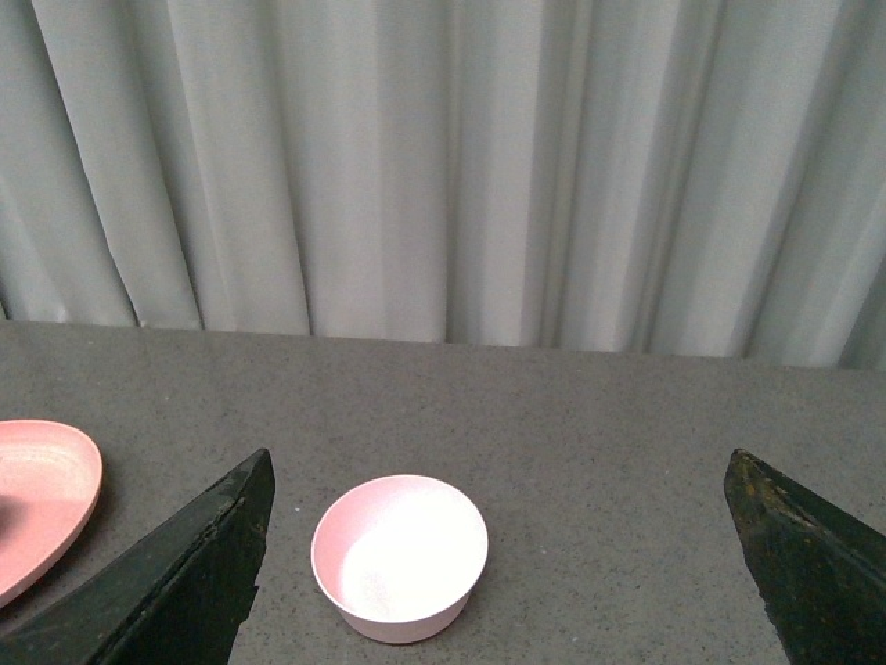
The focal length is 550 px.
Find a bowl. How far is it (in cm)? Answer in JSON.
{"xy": [398, 557], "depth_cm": 42.4}
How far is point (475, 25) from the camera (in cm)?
54.0
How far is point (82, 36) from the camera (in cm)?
51.8
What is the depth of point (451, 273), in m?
0.691
